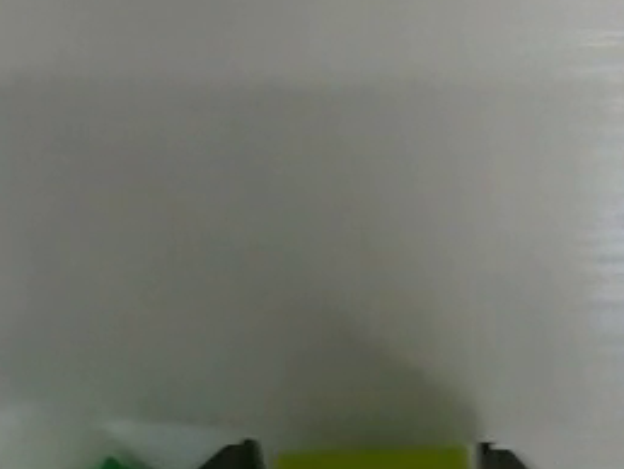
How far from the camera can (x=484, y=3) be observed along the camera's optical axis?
128mm

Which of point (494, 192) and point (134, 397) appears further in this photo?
point (134, 397)

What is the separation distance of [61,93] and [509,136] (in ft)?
0.21

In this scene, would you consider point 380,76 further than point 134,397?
No

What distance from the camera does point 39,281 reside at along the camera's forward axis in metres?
0.15

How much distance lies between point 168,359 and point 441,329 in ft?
0.15

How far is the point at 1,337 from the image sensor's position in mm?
159

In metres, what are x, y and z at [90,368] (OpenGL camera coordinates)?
(-0.036, -0.022, -0.159)

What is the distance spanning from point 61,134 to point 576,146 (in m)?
0.07

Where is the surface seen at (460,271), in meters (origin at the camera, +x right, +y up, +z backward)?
(0.023, -0.006, -0.143)

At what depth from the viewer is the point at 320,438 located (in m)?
0.16

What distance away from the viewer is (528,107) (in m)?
0.13

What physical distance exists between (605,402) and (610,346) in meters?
0.01

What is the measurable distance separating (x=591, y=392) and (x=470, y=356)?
0.068 feet

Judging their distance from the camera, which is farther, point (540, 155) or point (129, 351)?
point (129, 351)

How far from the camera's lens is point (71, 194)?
14.7 centimetres

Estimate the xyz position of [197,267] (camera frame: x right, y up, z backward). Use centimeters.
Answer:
(-1.7, -0.5, -14.9)

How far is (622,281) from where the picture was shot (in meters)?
0.14

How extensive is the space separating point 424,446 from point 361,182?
0.05 m

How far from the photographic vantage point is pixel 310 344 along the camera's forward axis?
15.1cm

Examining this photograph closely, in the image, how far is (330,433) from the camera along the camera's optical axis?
0.16m
